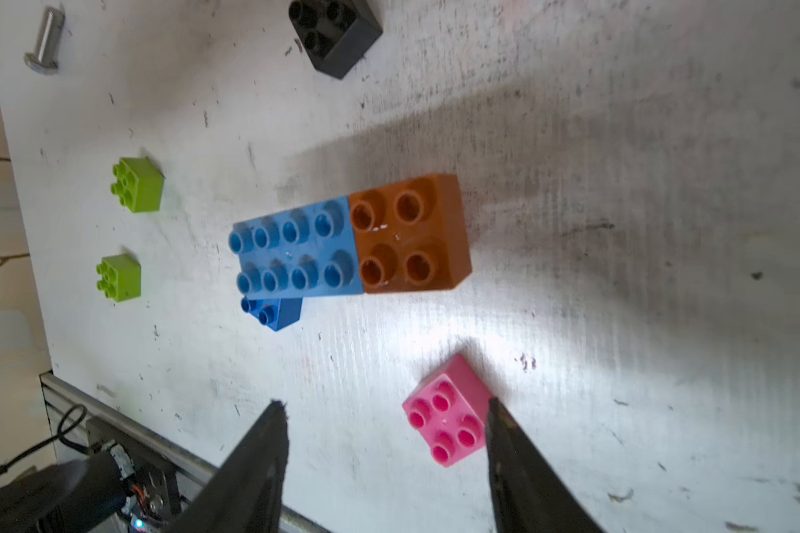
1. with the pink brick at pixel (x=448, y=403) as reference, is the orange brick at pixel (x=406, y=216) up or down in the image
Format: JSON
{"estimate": "up"}
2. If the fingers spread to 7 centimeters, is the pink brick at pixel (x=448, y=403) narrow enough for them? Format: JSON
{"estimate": true}
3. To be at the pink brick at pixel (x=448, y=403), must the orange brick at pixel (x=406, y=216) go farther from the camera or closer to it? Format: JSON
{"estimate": "farther"}
